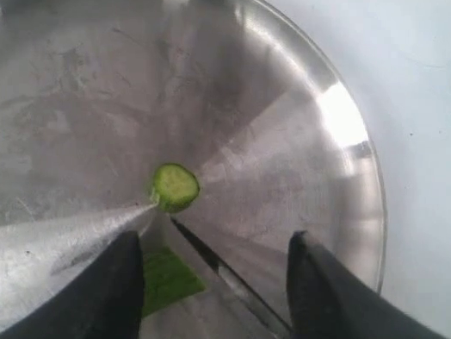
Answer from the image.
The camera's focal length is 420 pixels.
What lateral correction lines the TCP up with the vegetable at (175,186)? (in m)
0.019 m left.
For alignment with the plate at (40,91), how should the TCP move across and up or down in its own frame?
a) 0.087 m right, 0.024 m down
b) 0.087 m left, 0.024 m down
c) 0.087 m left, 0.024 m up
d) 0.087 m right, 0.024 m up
c
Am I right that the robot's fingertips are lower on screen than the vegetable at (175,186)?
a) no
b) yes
b
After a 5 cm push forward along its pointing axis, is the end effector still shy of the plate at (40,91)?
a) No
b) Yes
b
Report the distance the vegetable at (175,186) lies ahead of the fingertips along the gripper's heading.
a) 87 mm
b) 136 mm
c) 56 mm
a
